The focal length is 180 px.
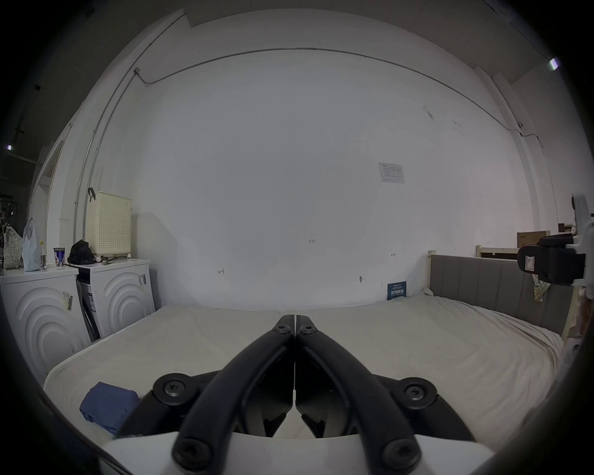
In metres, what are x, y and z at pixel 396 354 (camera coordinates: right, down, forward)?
(0.374, 0.438, 0.504)

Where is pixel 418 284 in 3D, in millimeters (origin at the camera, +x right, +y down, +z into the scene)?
(970, 369, 1175)

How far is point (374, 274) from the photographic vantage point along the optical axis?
117.2 cm

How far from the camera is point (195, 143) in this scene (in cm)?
117.9

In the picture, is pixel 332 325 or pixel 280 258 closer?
pixel 332 325

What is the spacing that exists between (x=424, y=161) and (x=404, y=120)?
45.2 centimetres

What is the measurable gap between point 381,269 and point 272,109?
152.7 cm

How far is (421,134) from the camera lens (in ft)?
4.027

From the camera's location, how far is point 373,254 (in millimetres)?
1178

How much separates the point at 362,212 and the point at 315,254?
447 mm

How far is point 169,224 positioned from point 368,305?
159.5 centimetres

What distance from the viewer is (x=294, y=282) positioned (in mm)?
1156

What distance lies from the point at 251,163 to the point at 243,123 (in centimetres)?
39.3

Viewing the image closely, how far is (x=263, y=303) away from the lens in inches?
45.06

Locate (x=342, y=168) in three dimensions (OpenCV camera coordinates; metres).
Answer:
(0.327, -0.514, 1.194)

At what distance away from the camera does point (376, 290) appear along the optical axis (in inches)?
45.94

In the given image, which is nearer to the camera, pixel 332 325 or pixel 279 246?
pixel 332 325

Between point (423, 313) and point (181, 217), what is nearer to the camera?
point (423, 313)

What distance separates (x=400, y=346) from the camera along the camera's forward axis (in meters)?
0.544

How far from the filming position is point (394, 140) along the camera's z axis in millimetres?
1215

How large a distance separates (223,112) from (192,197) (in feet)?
2.627
